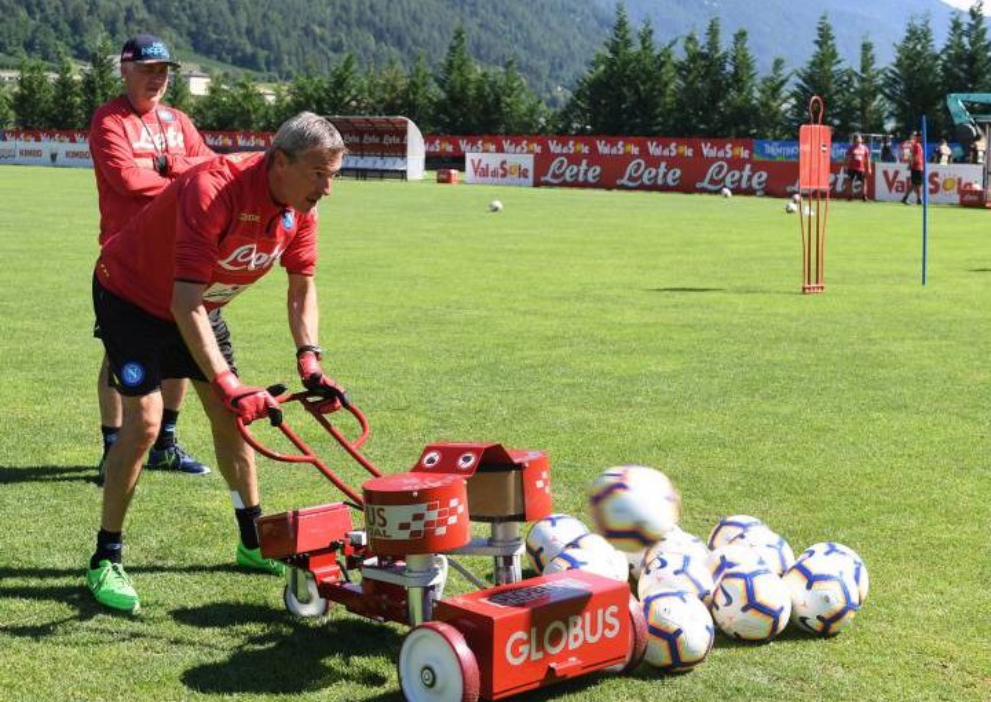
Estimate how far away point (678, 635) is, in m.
4.848
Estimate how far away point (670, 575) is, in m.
5.277
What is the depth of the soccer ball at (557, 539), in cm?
578.1
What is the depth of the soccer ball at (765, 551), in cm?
567.2
